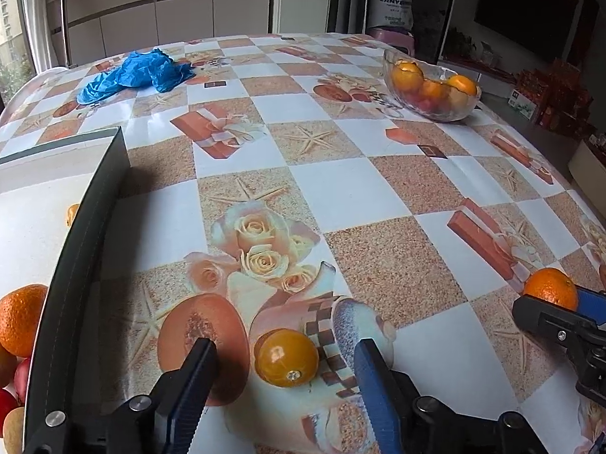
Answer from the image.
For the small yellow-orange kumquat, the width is 25 millimeters.
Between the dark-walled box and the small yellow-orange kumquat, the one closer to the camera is the small yellow-orange kumquat.
